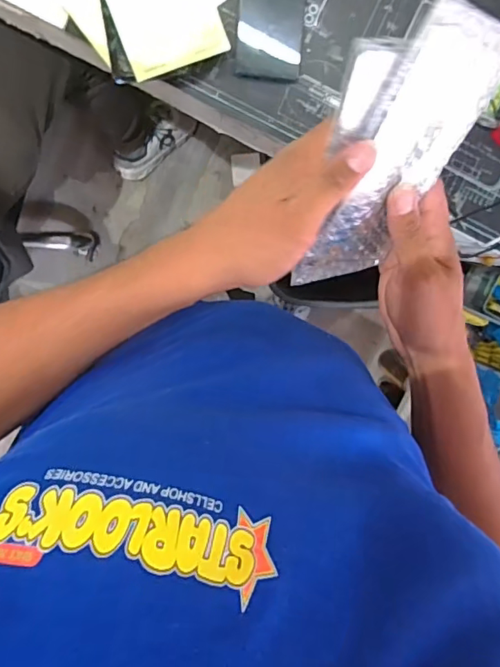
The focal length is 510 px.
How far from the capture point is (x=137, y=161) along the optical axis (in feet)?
3.964

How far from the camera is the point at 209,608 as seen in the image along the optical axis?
0.524 ft

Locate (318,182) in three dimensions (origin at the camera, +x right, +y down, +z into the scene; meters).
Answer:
(0.041, -0.090, 0.292)

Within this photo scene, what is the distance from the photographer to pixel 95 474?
7.28 inches

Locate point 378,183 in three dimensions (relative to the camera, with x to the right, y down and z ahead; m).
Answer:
(0.083, -0.097, 0.314)

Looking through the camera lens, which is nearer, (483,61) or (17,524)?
(17,524)

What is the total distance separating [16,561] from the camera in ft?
0.529

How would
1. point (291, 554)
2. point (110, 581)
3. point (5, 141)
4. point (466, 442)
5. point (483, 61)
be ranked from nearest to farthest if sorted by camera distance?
point (110, 581) → point (291, 554) → point (483, 61) → point (466, 442) → point (5, 141)

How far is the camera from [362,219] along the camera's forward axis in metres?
0.330

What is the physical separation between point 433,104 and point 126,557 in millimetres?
285

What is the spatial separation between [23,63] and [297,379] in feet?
2.265

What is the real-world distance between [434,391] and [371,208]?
0.484ft

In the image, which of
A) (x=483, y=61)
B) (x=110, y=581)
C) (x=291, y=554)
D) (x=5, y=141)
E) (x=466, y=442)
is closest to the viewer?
(x=110, y=581)

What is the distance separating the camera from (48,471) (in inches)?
7.24

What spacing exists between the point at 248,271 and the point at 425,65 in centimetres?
15.6

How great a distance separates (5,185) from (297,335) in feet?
2.043

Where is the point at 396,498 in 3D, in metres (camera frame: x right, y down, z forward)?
(0.067, 0.074, 0.237)

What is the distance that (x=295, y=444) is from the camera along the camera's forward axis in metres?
0.242

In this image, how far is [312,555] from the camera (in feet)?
0.607

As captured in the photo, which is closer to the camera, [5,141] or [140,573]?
[140,573]

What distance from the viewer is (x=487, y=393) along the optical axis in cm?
104.9

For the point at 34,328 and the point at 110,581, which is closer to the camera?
the point at 110,581
